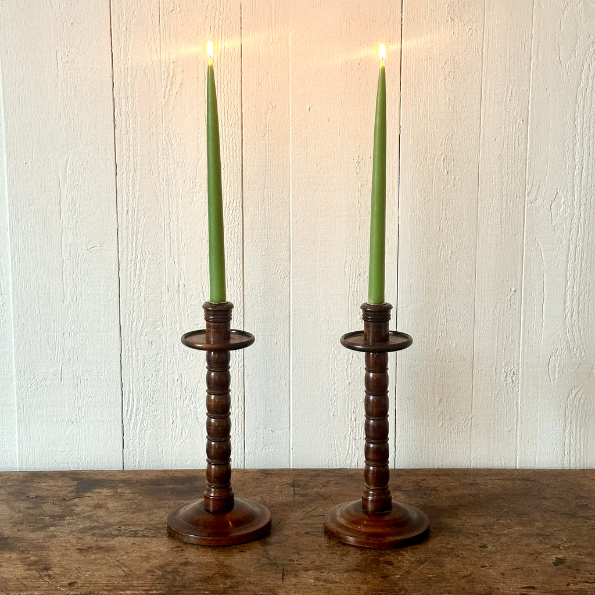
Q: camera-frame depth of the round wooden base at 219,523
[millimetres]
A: It's roughly 1268 millimetres from the lens.
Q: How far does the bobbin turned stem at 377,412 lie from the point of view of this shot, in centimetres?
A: Depth: 127.8 centimetres.
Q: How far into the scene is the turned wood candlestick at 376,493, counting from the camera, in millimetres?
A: About 1282 millimetres from the camera.
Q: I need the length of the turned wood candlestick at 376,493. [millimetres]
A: Roughly 290 millimetres.
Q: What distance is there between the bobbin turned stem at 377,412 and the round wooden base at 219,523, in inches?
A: Roughly 9.1 inches.
